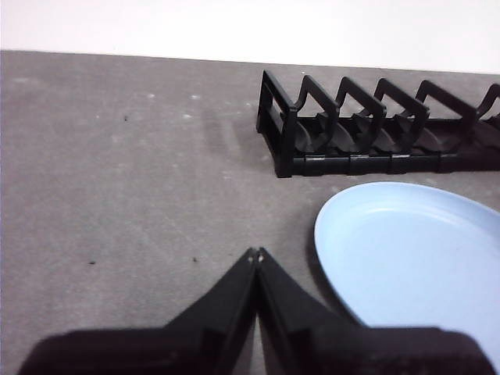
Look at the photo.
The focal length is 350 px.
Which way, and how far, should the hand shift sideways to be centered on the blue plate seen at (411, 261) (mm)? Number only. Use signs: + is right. +127
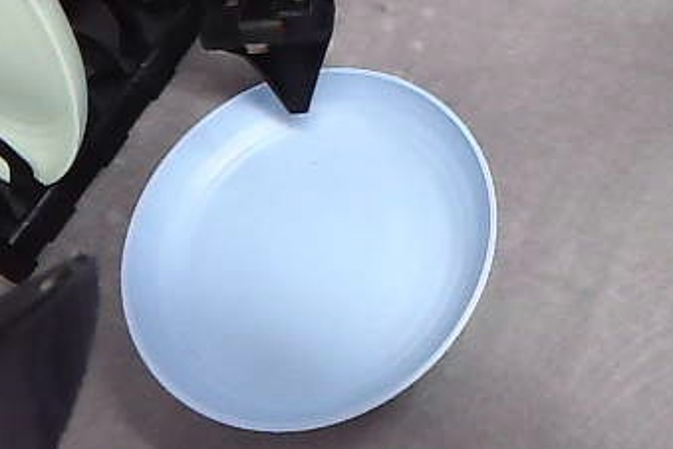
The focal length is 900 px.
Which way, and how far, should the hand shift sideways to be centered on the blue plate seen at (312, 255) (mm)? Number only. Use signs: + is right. -45
